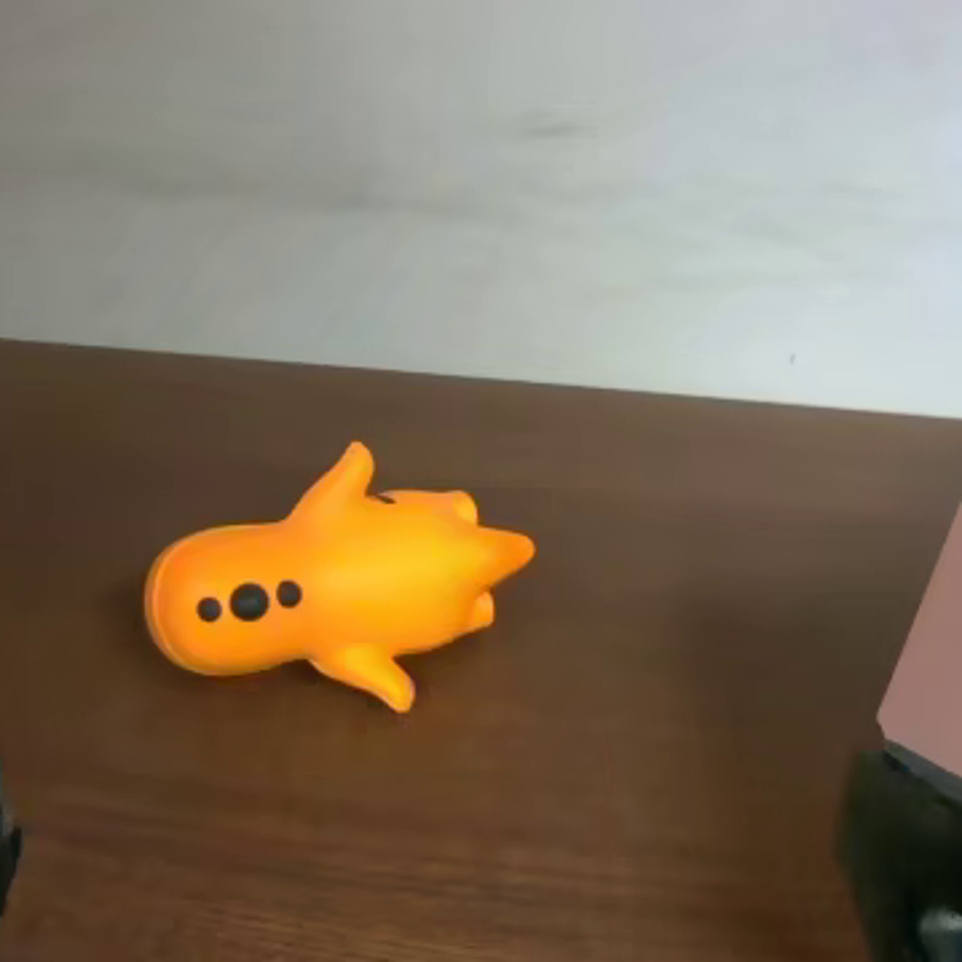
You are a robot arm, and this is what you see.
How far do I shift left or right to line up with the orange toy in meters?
left 0.033 meters

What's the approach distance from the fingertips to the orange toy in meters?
0.202 meters

